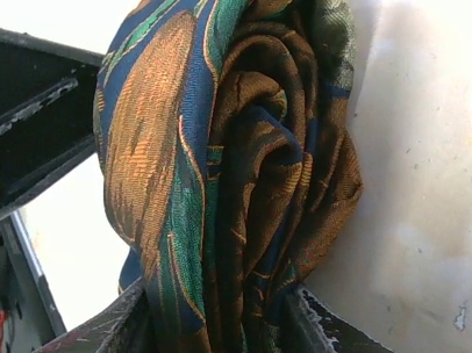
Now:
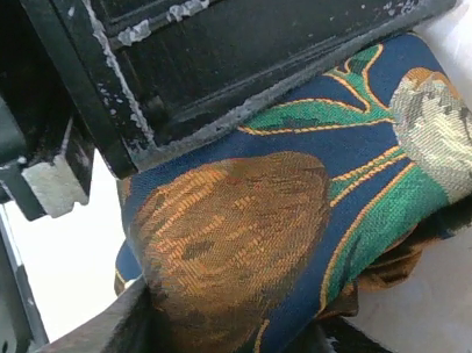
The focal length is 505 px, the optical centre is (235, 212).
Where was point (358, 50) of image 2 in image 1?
moved
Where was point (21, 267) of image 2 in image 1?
[42, 277]
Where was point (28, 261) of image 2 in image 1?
[48, 270]
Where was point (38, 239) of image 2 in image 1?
[54, 248]
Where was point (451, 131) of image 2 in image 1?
moved
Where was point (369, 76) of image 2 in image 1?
moved
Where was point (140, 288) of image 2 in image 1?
on the gripper
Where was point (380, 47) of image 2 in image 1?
moved
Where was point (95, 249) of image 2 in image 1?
[101, 243]
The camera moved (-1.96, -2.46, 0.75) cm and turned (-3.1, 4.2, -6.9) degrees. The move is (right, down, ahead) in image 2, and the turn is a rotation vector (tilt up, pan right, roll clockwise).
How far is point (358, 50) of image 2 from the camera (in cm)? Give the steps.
In image 1: it moved, so can't triangulate
Depth by eye ≈ 10.7 cm
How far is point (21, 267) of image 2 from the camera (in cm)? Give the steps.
In image 1: (42, 277)
Lens distortion: small
Corrected for the turn = (42, 277) rotated by (3.1, -4.2, 6.9) degrees = (-6, 225)
Shift in y = 225 - 267 = -42 px
Pixels from centre = 225 - 212 = 13 px
Depth = (focal length * move down - pixels from centre * move ahead) / shift = (505 * (-2.46) - 13 * 0.75) / (-42) = (-1242.3 - 9.75) / (-42) = -1252.05 / (-42) = 29.8 cm
